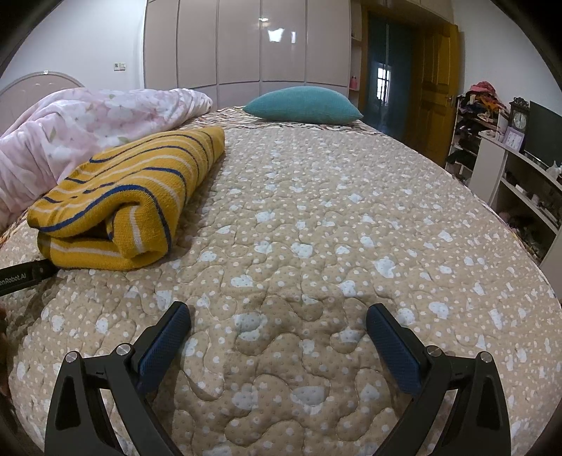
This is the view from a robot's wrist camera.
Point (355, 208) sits 18.9cm from the camera.
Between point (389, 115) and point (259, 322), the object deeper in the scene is point (389, 115).
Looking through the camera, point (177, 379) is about 7.7cm away.
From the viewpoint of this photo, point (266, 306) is 11.1cm away.
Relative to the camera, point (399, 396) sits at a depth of 6.8cm.
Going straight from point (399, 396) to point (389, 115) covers 335.4cm.
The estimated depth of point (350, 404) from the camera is 7.0cm.
